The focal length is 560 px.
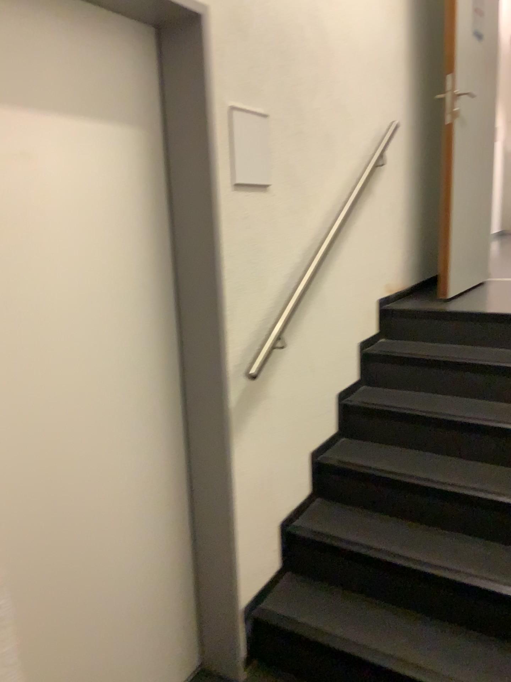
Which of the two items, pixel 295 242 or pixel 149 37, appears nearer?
pixel 149 37

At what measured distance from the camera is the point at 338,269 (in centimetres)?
242

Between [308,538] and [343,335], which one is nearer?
[308,538]

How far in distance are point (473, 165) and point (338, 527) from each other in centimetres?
241

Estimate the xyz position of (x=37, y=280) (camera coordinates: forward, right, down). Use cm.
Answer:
(127, -49, -12)

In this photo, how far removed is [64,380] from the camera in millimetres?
1357

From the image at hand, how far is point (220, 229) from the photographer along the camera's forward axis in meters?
1.63

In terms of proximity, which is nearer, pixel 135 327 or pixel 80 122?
pixel 80 122

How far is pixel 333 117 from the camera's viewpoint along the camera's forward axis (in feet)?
7.48

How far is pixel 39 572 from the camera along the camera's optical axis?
1327 millimetres

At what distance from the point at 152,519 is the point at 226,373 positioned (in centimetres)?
49

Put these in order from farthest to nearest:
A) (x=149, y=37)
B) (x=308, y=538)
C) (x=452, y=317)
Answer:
(x=452, y=317)
(x=308, y=538)
(x=149, y=37)

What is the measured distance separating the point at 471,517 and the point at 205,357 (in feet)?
3.73

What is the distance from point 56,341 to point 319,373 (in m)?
1.25

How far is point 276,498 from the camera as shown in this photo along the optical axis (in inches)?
82.1

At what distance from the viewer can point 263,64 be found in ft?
5.86

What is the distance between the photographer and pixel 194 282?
160 centimetres

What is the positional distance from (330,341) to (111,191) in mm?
1251

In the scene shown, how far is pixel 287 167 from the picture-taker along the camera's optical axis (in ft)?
6.47

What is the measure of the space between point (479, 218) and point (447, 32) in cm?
119

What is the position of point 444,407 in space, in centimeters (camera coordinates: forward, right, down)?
(233, 79, 31)

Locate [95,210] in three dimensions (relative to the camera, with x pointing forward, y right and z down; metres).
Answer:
(1.41, -0.40, -0.31)

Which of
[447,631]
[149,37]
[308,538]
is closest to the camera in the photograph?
[149,37]
